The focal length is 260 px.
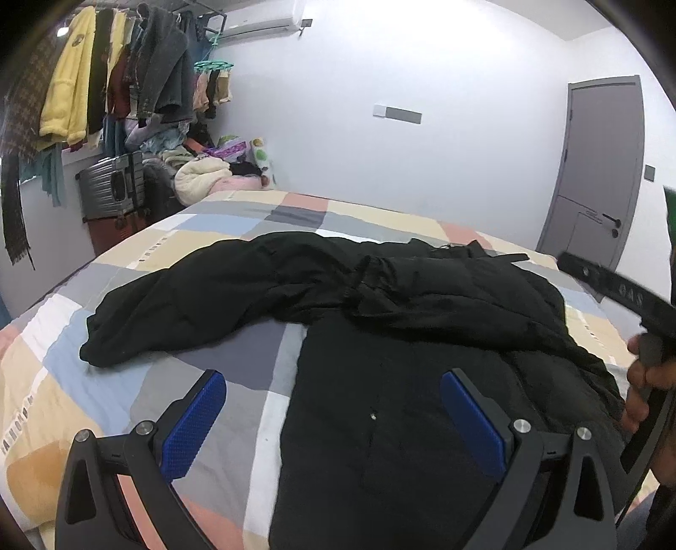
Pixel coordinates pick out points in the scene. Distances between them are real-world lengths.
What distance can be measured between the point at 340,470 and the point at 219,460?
0.128 m

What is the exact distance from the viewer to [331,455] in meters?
0.193

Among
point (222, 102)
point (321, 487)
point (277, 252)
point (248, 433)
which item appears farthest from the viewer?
point (222, 102)

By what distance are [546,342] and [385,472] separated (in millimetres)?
358

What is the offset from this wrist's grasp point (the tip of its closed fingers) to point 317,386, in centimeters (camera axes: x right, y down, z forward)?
(-1.9, 5.8, 12.9)

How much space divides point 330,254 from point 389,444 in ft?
1.025

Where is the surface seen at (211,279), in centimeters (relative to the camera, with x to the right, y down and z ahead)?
(-17.7, -2.4, 34.1)

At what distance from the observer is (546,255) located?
0.948 meters

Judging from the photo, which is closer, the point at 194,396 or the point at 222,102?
the point at 194,396

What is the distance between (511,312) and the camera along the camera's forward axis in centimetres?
33.1

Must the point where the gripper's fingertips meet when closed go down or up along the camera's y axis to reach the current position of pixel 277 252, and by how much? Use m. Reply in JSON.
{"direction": "up", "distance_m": 0.106}

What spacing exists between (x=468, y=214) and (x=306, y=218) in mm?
1520

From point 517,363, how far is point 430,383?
166 millimetres

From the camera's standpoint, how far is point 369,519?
14.2cm

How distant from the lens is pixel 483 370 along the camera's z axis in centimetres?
29.1

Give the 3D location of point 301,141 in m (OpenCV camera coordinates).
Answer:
(-0.263, -1.180, 1.725)

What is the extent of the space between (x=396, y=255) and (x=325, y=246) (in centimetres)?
17.3

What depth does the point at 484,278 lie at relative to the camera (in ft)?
1.195

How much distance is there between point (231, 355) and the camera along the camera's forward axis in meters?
0.328

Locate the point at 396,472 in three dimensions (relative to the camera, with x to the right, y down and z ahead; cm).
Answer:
(5.1, 14.9, 18.0)

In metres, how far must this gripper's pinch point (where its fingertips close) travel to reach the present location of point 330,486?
0.120

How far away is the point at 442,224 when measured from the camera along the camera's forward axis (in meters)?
0.975

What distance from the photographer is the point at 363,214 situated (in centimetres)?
92.7

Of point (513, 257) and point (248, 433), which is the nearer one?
point (248, 433)

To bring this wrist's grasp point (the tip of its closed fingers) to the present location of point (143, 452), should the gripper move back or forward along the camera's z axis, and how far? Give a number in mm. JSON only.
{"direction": "back", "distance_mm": 80}

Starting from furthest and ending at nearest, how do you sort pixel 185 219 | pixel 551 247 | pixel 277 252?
pixel 551 247
pixel 185 219
pixel 277 252

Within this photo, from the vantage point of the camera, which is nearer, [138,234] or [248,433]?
[248,433]
